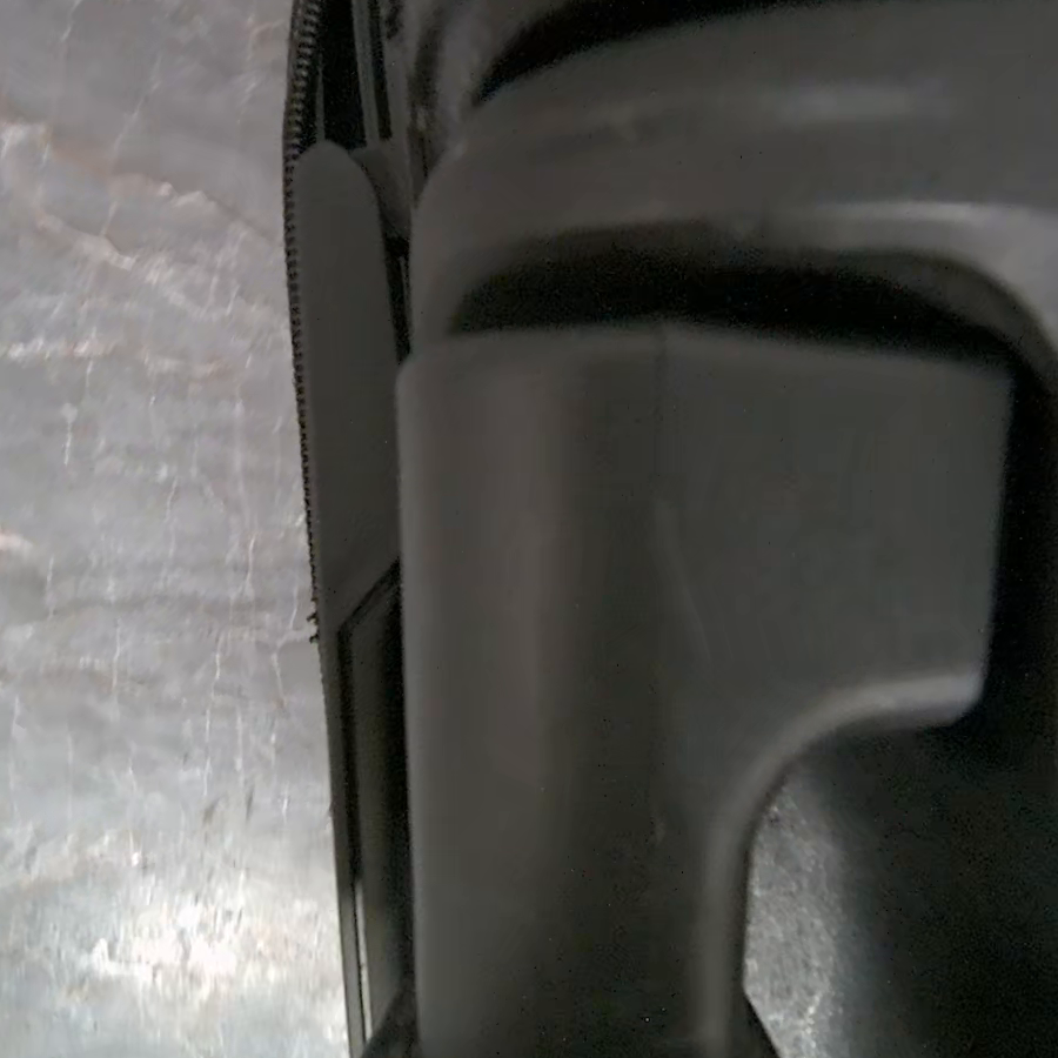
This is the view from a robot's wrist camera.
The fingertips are 16 centimeters off the floor.
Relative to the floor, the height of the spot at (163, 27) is 0 centimeters.
